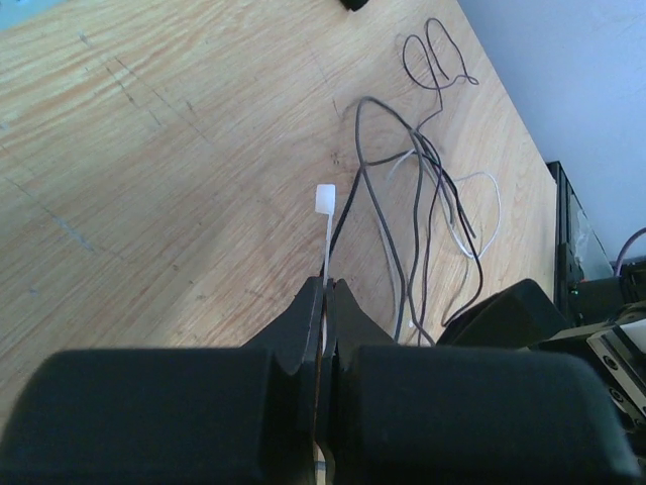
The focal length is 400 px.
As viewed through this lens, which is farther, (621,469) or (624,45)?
(624,45)

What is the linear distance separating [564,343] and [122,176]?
0.20 meters

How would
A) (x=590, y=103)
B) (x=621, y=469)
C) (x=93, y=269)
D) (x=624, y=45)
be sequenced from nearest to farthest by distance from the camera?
(x=621, y=469)
(x=93, y=269)
(x=624, y=45)
(x=590, y=103)

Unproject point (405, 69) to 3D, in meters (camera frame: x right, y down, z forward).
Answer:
(0.079, -0.167, 0.378)

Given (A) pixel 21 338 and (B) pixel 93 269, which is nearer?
(A) pixel 21 338

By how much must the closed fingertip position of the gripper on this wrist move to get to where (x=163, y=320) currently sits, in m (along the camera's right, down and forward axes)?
(-0.058, 0.013, 0.009)

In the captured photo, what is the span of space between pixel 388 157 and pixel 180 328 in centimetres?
21.4

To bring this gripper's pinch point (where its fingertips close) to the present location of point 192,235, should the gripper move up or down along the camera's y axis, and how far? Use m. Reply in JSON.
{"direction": "up", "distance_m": 0.021}

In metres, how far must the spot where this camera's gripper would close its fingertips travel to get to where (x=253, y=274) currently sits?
0.05

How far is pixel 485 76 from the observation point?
55.2 centimetres

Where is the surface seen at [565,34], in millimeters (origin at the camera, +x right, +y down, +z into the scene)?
(368, -316, 593)

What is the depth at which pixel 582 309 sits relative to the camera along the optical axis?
50.5 cm

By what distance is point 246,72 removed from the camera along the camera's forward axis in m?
0.23

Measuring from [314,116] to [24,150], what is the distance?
16.6 cm

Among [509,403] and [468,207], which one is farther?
[468,207]

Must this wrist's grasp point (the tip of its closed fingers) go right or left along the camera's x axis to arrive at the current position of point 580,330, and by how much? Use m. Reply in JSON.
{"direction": "right", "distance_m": 0.117}

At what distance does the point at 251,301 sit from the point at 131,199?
0.230 feet

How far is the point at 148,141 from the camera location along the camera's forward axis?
0.17 metres

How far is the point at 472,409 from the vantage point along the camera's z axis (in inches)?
1.23

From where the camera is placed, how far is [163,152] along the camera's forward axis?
178 mm

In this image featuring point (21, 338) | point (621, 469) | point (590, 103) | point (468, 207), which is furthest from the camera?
point (590, 103)

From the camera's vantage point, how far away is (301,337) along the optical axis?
0.09 metres

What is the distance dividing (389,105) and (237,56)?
0.501ft

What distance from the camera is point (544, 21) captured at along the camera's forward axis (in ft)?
1.94

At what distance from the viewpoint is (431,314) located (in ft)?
0.98

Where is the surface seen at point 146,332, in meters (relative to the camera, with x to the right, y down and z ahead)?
(-0.069, 0.035, 0.153)

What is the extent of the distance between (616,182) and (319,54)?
0.69m
